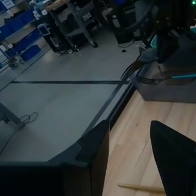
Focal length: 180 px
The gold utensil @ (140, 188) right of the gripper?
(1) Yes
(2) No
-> 1
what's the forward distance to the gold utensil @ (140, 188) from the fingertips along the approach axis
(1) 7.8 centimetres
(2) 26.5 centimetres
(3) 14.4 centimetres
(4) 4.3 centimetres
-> 3
